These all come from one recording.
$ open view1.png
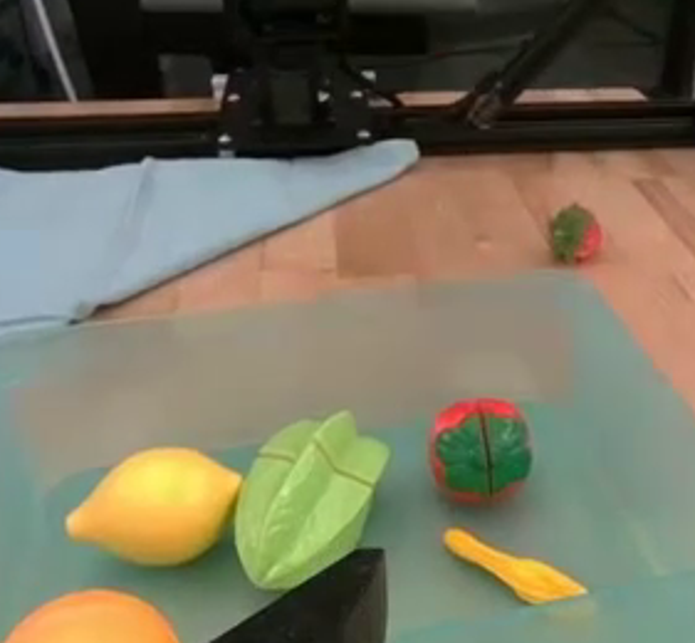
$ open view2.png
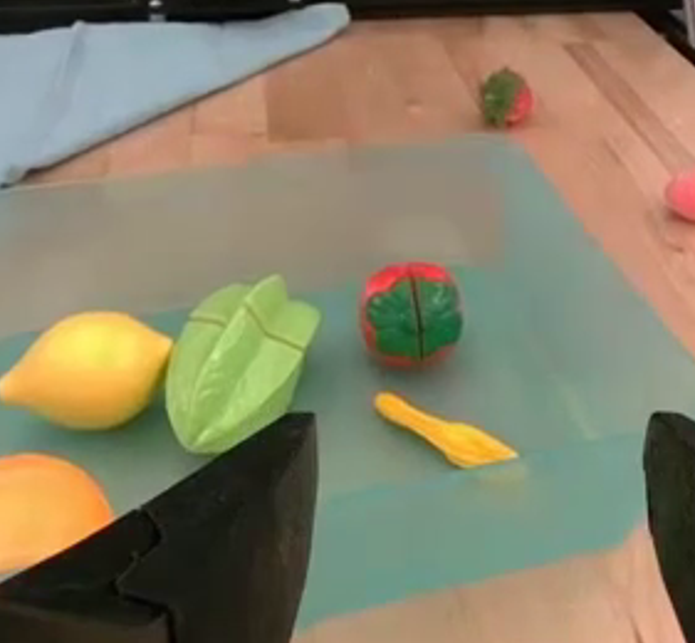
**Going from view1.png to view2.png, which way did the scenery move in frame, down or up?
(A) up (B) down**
(A)

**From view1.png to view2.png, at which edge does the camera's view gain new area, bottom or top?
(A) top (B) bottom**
(B)

